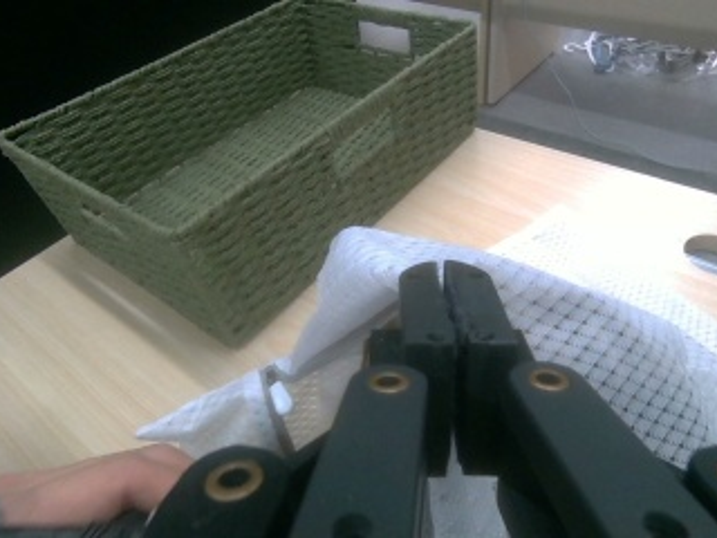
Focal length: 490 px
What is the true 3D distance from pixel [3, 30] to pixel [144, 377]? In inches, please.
19.2 in.
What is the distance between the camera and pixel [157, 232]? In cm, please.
31.6 cm.
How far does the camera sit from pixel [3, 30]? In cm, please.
59.6 cm.
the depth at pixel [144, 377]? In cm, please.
38.3 cm.
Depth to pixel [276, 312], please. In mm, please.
408 mm.
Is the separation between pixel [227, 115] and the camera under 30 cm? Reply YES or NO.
NO.
